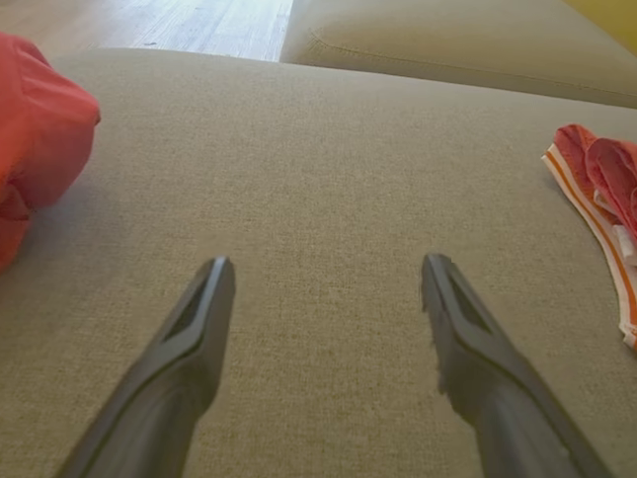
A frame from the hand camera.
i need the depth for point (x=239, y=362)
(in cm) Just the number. 20.1
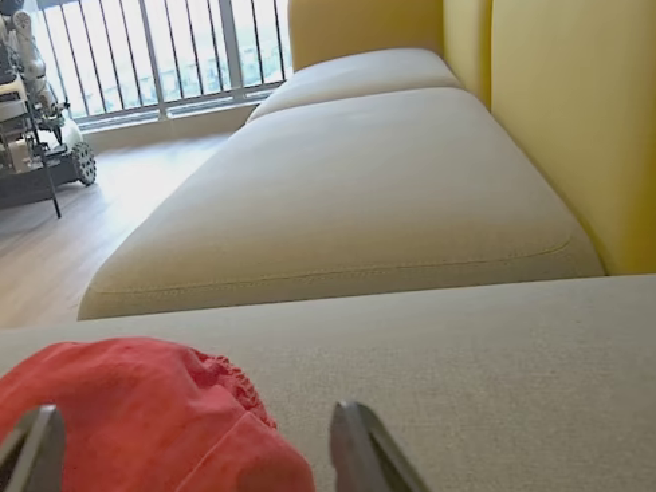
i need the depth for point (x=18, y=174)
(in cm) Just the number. 269.9
